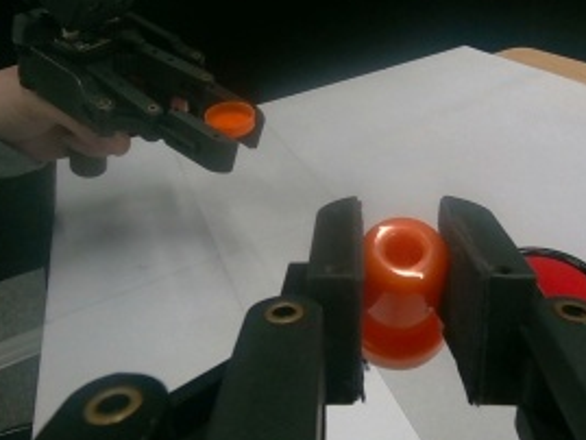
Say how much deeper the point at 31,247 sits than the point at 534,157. About 94.3 centimeters further away.
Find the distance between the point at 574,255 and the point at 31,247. Roughly 132.2 centimeters.
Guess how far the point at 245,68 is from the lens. 80.6 centimeters or so.
